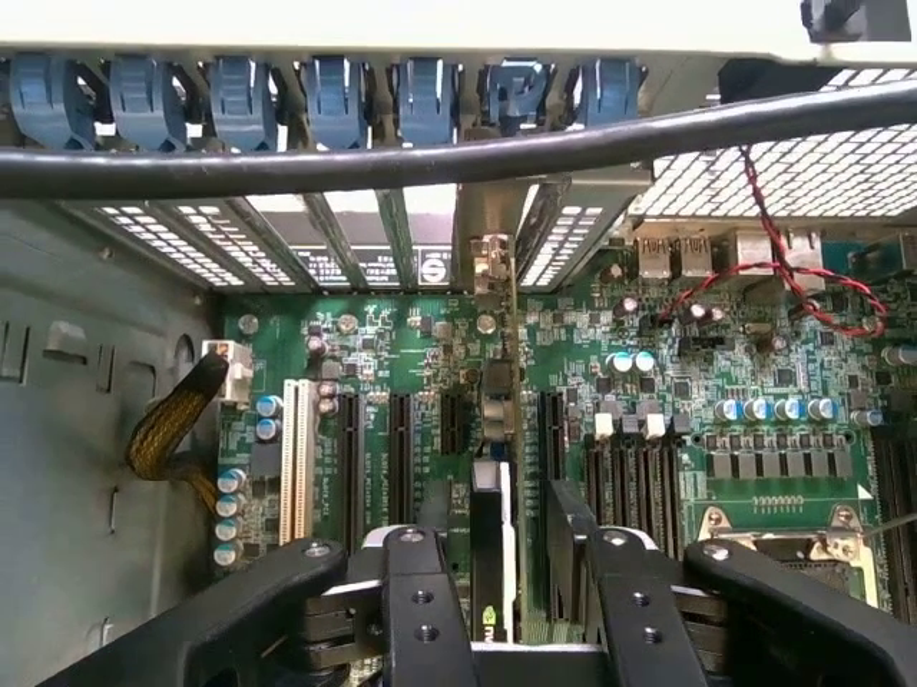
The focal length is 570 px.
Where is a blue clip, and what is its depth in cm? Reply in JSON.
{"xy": [239, 99], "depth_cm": 11.8}
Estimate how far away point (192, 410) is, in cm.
16.7
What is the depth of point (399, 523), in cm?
22.3
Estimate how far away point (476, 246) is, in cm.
17.7
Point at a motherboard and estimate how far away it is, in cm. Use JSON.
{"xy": [724, 415], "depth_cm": 23.0}
